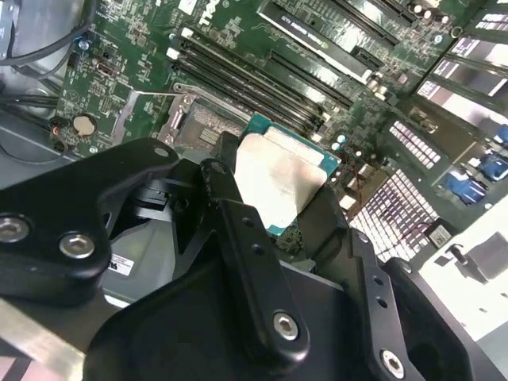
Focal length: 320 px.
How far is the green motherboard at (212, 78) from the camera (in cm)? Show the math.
Real size: about 33.1 cm
Opposite edges: (65, 78), (422, 78)
Size in pixels = 422 - 65 = 357 px
Distance from the camera = focal length * real size / size in pixels = 320 * 33.1 / 357 = 29.7 cm
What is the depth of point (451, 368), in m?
0.083
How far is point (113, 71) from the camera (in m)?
0.279
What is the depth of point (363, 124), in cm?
31.0
